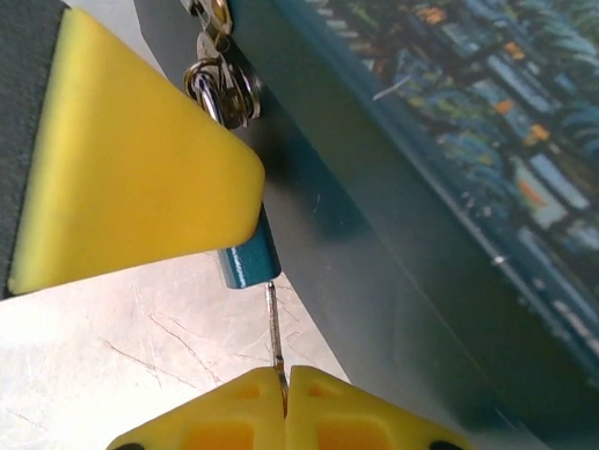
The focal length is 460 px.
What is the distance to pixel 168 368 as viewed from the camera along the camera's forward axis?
170 mm

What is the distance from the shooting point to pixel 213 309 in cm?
17.2

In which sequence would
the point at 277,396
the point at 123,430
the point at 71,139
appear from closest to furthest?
the point at 71,139 → the point at 277,396 → the point at 123,430

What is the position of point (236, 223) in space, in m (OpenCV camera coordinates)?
(-0.011, 0.000, 0.082)

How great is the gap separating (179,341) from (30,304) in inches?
3.09

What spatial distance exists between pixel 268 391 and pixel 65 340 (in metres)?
0.143

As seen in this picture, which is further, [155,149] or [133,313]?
[133,313]

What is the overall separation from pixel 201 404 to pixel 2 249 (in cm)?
4.1

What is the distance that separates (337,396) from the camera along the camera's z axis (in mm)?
78

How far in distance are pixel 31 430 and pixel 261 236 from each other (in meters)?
0.156

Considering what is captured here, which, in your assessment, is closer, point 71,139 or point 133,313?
point 71,139

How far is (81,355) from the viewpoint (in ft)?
0.598

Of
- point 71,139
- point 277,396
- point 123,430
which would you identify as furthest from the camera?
point 123,430

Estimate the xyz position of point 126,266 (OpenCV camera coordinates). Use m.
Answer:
(-0.025, 0.006, 0.064)

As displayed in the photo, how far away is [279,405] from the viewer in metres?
0.075

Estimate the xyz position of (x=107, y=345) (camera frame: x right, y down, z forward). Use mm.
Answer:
(-78, 49, 180)

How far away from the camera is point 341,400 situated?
0.250 feet

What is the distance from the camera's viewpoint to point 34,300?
0.646 feet

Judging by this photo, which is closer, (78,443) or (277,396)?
(277,396)

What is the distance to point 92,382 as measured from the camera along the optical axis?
177 mm

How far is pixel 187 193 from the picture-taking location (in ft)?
0.231

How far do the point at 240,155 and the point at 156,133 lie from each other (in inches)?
0.77
